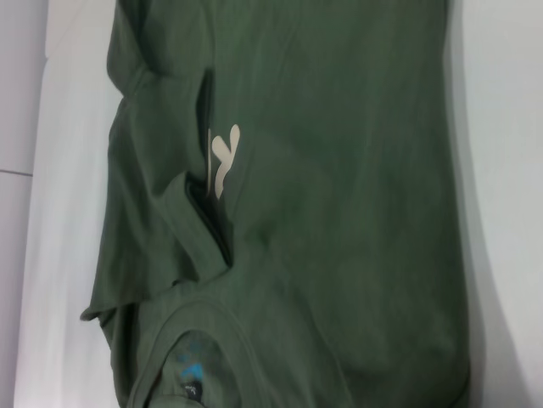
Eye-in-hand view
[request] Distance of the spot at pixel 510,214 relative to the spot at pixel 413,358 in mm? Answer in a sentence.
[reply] It comes to 76 millimetres.
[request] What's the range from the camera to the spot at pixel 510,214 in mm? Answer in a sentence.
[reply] I'd say 223 millimetres.
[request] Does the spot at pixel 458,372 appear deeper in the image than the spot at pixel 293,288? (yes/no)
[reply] No
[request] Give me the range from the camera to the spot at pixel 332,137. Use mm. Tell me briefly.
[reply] 280 millimetres or so.
